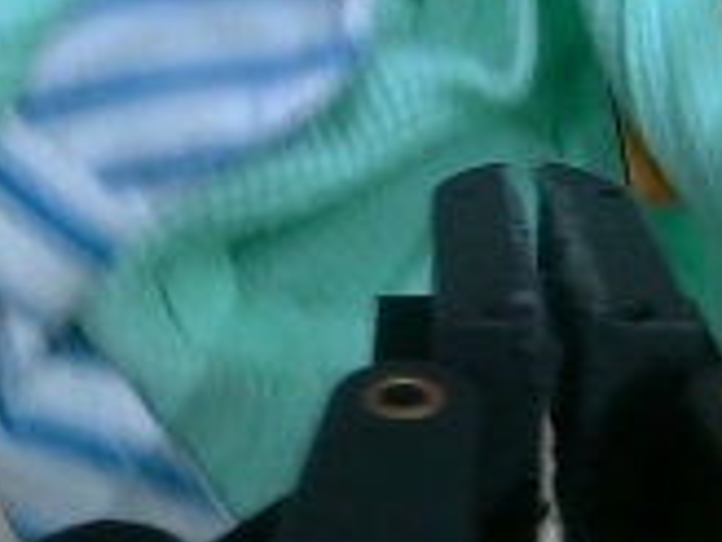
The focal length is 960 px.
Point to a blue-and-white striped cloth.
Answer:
(173, 55)

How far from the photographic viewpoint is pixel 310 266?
143mm

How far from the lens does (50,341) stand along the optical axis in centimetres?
13.5

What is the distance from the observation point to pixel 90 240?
130 millimetres

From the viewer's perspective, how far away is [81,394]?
13.0cm

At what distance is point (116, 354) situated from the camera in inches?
5.18
